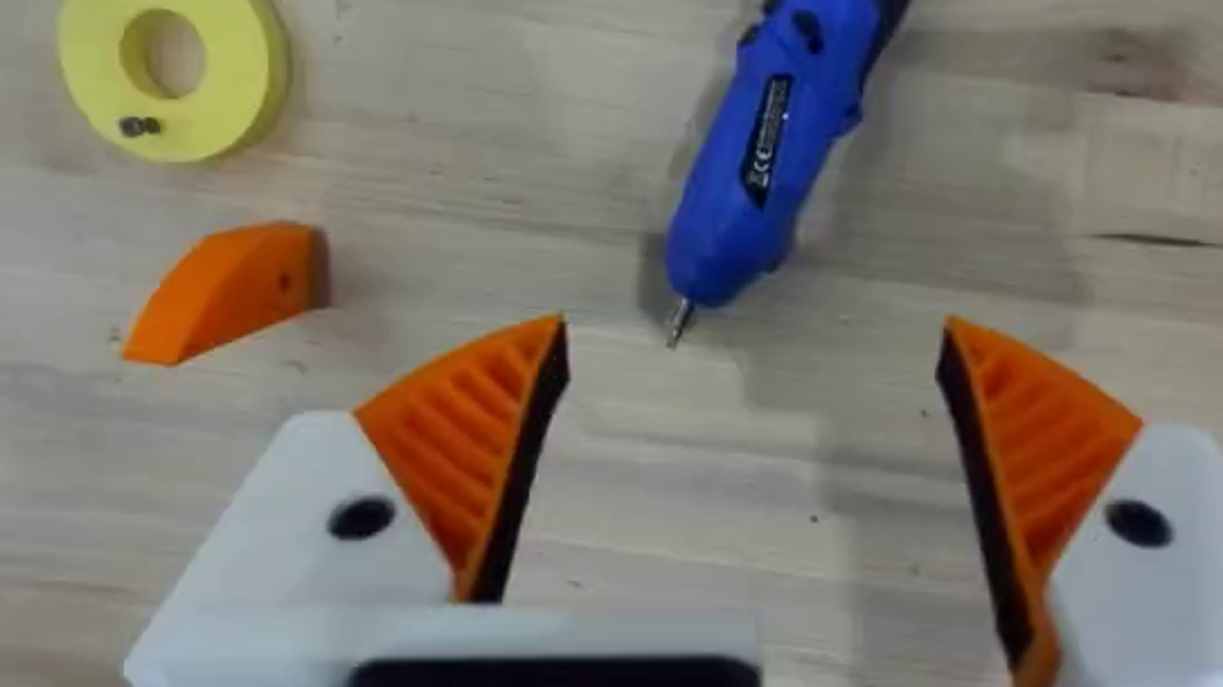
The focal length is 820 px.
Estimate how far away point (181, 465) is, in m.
0.39
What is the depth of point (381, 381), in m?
0.38
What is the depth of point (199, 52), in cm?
35.5
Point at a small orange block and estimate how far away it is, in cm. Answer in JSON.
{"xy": [224, 291], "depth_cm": 31.0}
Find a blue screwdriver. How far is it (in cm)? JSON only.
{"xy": [773, 106], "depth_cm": 31.2}
